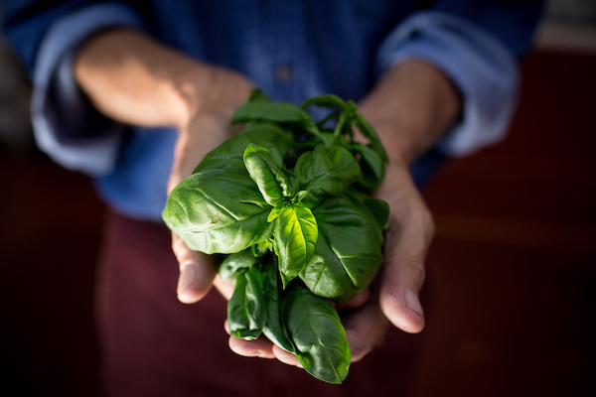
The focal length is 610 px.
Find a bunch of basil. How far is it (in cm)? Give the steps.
Location: (290, 223)
Edges: (280, 102), (312, 374)
Apparent span = √((312 - 280)² + (374 - 102)²) = 274 px
Physical span ≈ 17.0 cm
Depth = focal length × physical span / apparent span = 610 × 17.0 / 274 = 37.8 cm
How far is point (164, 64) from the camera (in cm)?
53.9
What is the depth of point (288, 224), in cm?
36.5
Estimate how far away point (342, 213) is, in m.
0.380
